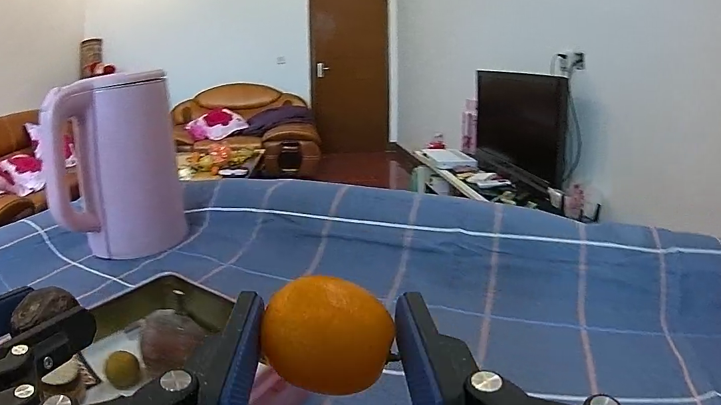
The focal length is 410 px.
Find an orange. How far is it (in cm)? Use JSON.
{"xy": [327, 331], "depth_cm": 10.4}
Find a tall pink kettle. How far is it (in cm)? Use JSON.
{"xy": [131, 211], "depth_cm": 43.4}
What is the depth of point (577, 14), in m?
1.330
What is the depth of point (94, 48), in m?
3.815
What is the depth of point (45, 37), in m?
3.106
